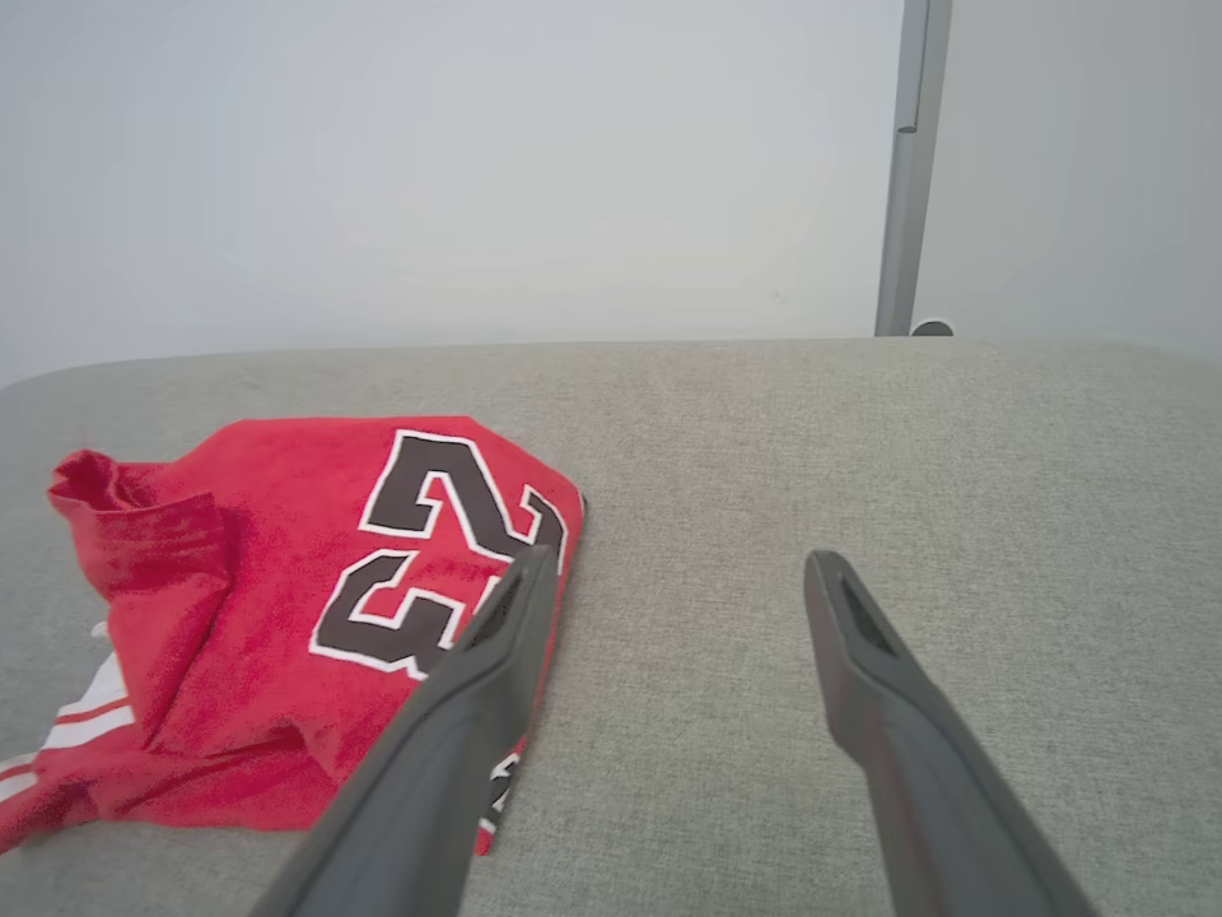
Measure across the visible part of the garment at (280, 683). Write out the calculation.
Physical size: about 15.8 cm
Endpoints: (259, 421), (292, 829)
Size in pixels = sqrt((292 - 259)^2 + (829 - 421)^2) = 409 px
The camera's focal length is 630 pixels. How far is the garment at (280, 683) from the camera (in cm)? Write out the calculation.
Distance = focal length * physical size / size in pixels = 630 * 15.8 / 409 = 24.3 cm
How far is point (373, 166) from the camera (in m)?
0.605
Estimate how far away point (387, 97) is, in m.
0.564
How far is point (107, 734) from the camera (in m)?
0.215
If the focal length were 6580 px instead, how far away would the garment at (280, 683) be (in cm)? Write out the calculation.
Distance = focal length * physical size / size in pixels = 6580 * 15.8 / 409 = 254.2 cm
